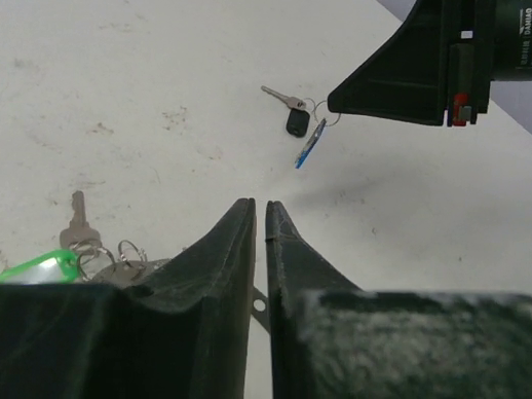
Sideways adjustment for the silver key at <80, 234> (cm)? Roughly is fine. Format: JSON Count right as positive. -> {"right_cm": -13}
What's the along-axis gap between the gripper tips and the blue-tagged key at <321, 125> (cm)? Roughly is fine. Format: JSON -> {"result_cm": 24}
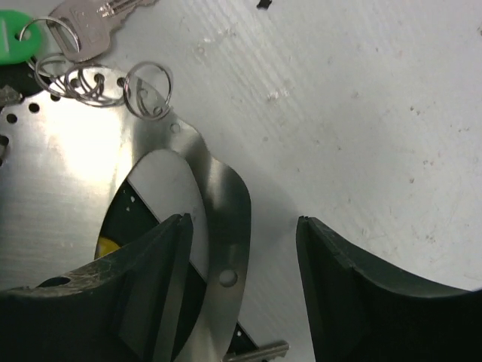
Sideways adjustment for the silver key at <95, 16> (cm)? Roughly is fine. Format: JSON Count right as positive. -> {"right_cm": -6}
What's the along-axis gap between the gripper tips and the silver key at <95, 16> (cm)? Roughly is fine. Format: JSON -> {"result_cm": 5}
